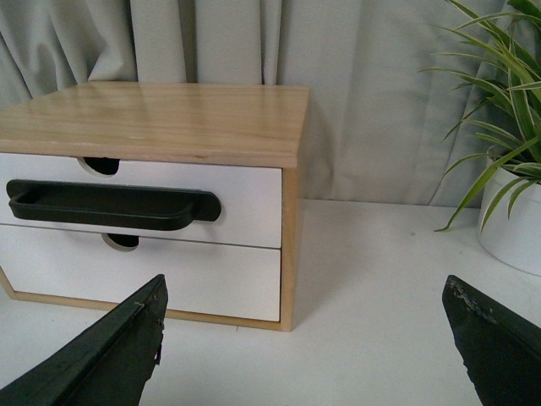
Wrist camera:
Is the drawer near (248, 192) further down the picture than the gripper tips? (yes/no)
no
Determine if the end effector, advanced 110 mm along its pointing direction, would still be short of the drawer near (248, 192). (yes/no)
yes
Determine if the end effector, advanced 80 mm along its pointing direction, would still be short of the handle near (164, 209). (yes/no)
yes
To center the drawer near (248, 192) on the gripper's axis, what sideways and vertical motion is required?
27 mm left; 58 mm down
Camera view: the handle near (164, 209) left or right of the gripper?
left
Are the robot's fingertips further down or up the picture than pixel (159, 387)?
up
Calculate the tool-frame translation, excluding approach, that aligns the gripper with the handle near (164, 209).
96 mm left; 70 mm down
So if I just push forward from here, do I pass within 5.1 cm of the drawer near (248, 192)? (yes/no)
no
